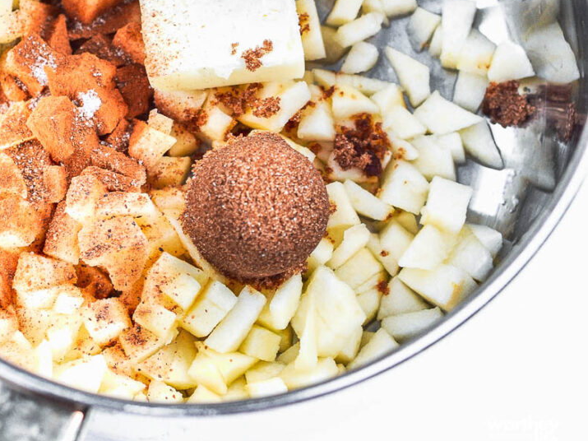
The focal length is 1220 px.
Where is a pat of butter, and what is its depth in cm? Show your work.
Location: (219, 18)
Edges: (141, 16), (296, 18)
Apparent span = sqrt((296 - 141)**2 + (18 - 16)**2) = 155 px
Physical span ~ 3.7 cm
Depth = focal length * physical span / apparent span = 1220 * 3.7 / 155 = 29.1 cm
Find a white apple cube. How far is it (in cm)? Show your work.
Location: (439, 285)
Edges: (399, 276), (473, 290)
Apparent span = sqrt((473 - 399)**2 + (290 - 276)**2) = 75 px
Physical span ~ 1.7 cm
Depth = focal length * physical span / apparent span = 1220 * 1.7 / 75 = 27.7 cm
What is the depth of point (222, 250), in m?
0.270
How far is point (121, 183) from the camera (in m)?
0.284
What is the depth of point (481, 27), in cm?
31.7
